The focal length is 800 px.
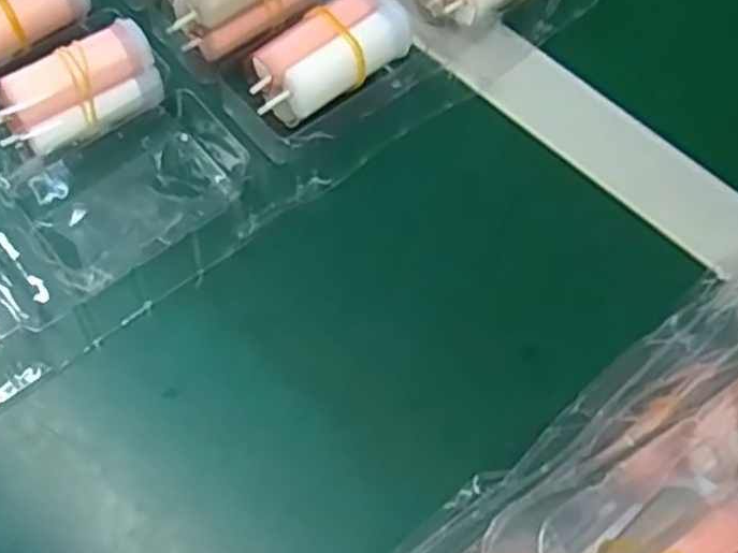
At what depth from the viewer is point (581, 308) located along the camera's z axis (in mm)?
328

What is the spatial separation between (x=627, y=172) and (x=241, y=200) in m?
0.161

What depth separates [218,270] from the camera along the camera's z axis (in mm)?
310

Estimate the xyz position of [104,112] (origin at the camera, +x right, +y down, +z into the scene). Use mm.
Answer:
(-105, -66, 309)

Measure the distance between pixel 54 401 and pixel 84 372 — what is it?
0.016m

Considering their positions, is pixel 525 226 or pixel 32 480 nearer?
pixel 32 480

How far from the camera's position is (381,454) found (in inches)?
11.52

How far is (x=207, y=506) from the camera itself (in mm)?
272

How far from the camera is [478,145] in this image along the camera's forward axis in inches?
14.13

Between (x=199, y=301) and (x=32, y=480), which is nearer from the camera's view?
(x=32, y=480)

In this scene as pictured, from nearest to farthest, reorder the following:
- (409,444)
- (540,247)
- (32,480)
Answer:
(32,480) < (409,444) < (540,247)

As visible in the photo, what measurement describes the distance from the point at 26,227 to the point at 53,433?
0.276 feet

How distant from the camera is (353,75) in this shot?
1.091ft

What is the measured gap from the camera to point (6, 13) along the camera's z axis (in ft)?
1.001

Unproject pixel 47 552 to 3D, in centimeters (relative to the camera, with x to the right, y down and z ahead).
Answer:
(-11.0, 9.6, 25.5)

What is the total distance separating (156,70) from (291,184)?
0.072 metres

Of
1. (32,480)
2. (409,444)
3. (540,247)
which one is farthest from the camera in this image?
(540,247)

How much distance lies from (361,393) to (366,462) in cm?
2.6

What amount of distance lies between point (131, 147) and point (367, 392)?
14.0cm

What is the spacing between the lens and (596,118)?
372 millimetres

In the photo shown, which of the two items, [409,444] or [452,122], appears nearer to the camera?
[409,444]

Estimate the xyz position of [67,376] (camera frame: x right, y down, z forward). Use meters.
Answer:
(-0.111, 0.037, 0.279)

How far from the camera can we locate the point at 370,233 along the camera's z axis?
0.330 metres
